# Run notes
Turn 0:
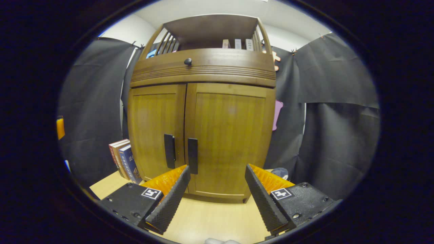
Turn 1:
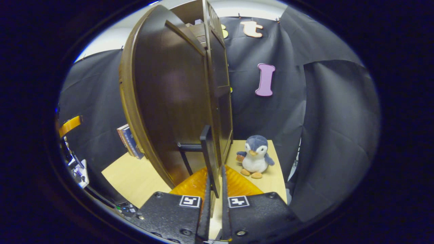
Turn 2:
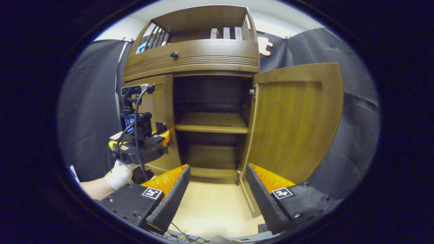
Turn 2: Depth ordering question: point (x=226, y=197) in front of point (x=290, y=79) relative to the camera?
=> No.
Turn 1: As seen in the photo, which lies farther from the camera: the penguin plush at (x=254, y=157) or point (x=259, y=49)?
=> Point (x=259, y=49).
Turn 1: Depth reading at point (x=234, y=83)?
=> 30.8 inches.
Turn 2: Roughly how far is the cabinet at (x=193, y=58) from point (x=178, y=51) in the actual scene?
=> 2.8 inches.
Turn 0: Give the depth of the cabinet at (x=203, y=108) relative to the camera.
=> 12.7 inches.
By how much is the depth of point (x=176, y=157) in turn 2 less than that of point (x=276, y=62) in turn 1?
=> 8.4 inches.
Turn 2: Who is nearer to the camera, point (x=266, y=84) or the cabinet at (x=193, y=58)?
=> Point (x=266, y=84).
